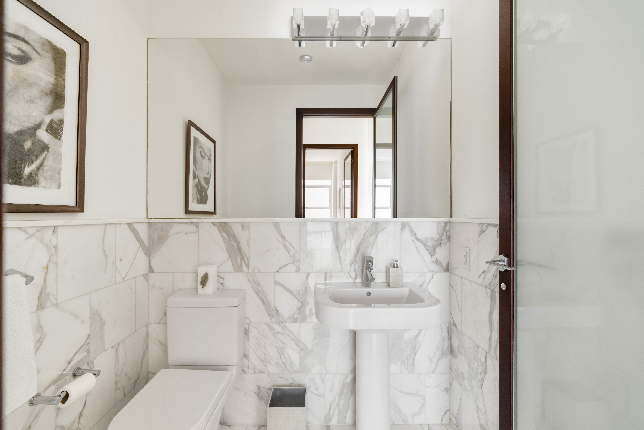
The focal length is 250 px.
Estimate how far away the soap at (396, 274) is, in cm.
144.7
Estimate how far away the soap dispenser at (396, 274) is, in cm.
144.7
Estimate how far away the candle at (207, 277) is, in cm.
143.2
